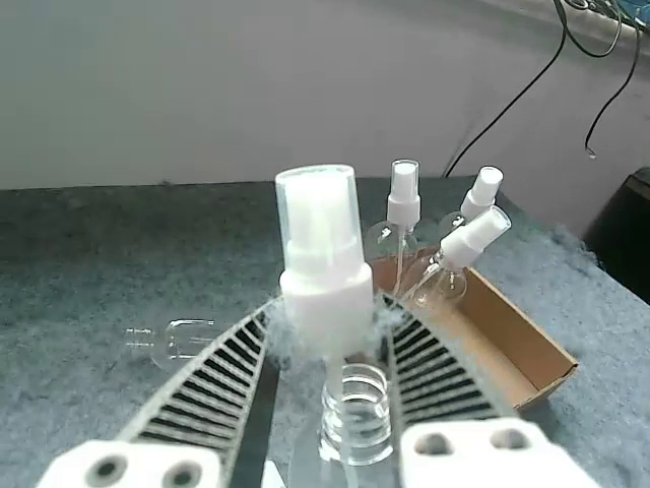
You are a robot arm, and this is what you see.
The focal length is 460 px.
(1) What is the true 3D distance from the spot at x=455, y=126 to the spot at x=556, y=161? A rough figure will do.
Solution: Looks like 12 inches.
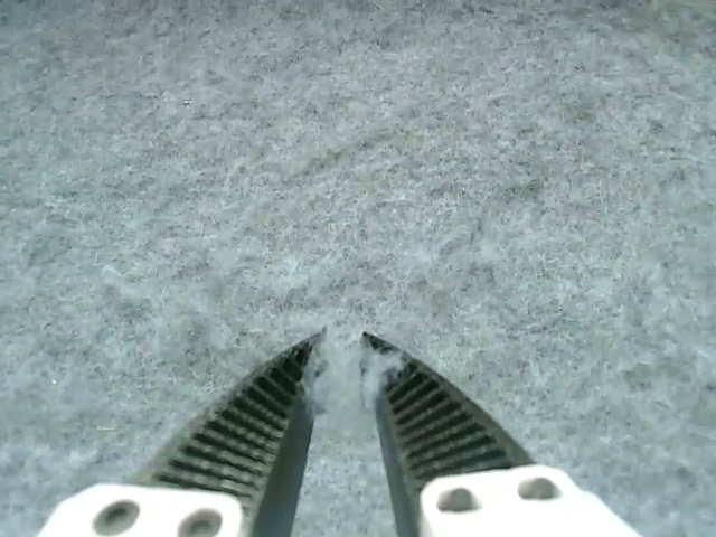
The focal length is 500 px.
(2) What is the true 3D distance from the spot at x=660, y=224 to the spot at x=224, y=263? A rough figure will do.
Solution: Looks like 6 inches.
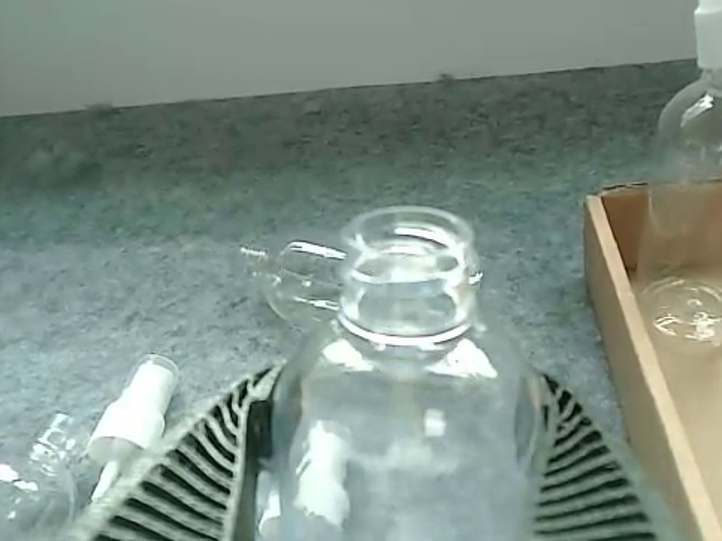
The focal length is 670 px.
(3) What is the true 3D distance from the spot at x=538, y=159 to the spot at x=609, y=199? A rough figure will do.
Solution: Looks like 4 inches.
